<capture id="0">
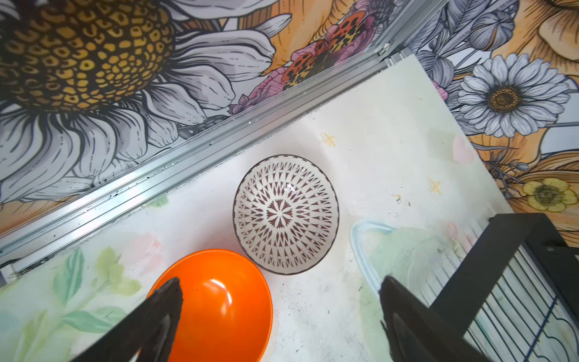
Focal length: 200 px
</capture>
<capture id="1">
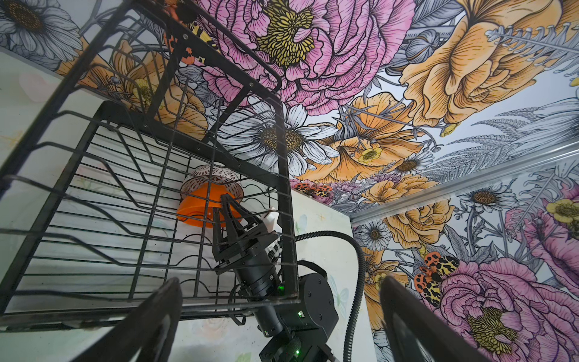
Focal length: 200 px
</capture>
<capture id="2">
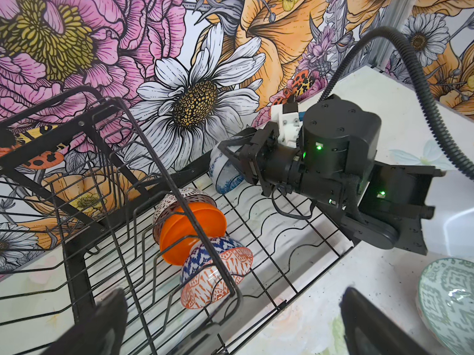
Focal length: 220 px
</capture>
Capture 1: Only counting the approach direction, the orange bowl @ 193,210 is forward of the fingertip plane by 231 mm.
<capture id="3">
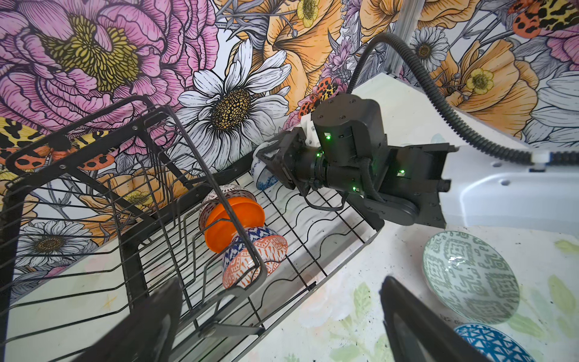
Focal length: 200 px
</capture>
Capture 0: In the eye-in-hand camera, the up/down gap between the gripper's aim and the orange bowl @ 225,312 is 137 mm down.
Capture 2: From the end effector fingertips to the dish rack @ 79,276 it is 403 mm.
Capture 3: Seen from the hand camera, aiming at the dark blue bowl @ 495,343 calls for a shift down.
